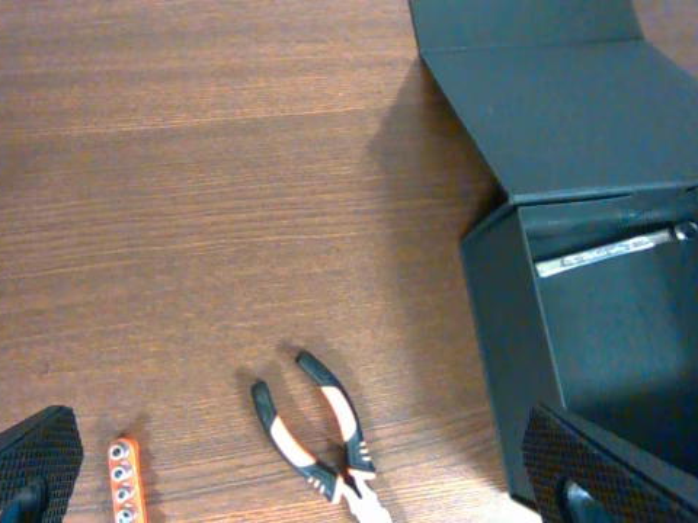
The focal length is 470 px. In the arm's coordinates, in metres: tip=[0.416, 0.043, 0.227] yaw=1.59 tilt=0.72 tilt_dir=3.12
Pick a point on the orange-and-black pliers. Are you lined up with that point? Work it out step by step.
Orange-and-black pliers: at (338, 484)
Where the gripper would land if it went straight down: (290, 400)
Gap right in the picture ≈ 0.030 m
Gap up in the picture ≈ -0.051 m
Picture right, in the arm's axes = (cos(yaw), sin(yaw)) = (cos(1.59), sin(1.59)) = (-0.019, 1.000)
Picture up, in the arm's axes = (-sin(yaw), cos(yaw)) = (-1.000, -0.019)
Move = gap right × picture right + gap up × picture up = 0.030 × (-0.019, 1.000) + (-0.051) × (-1.000, -0.019) = (0.050, 0.031) m
New position = tip + move = (0.416, 0.043) + (0.050, 0.031) = (0.466, 0.074) m
Length of the move = √(0.050² + 0.031²) = 0.059 m
Lined up (within 0.02 m)? 0.059 ≥ 0.02, so no
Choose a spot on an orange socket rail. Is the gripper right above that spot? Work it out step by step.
Orange socket rail: at (127, 491)
Where the gripper would land if it went straight down: (290, 400)
Gap right in the picture ≈ -0.101 m
Gap up in the picture ≈ -0.056 m
Picture right, in the arm's axes = (cos(yaw), sin(yaw)) = (cos(1.59), sin(1.59)) = (-0.019, 1.000)
Picture up, in the arm's axes = (-sin(yaw), cos(yaw)) = (-1.000, -0.019)
Move = gap right × picture right + gap up × picture up = -0.101 × (-0.019, 1.000) + (-0.056) × (-1.000, -0.019) = (0.058, -0.100) m
New position = tip + move = (0.416, 0.043) + (0.058, -0.100) = (0.474, -0.057) m
Length of the move = √(0.058² + (-0.100)²) = 0.116 m
Lined up (within 0.02 m)? 0.116 ≥ 0.02, so no
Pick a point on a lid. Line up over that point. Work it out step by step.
Lid: at (592, 122)
Where the gripper would land if it went straight down: (290, 400)
Gap right in the picture ≈ 0.210 m
Gap up in the picture ≈ 0.190 m
Picture right, in the arm's axes = (cos(yaw), sin(yaw)) = (cos(1.59), sin(1.59)) = (-0.019, 1.000)
Picture up, in the arm's axes = (-sin(yaw), cos(yaw)) = (-1.000, -0.019)
Move = gap right × picture right + gap up × picture up = 0.210 × (-0.019, 1.000) + 0.190 × (-1.000, -0.019) = (-0.194, 0.206) m
New position = tip + move = (0.416, 0.043) + (-0.194, 0.206) = (0.222, 0.249) m
Length of the move = √((-0.194)² + 0.206²) = 0.283 m
Lined up before the move (within 0.02 m)? 0.283 ≥ 0.02, so no
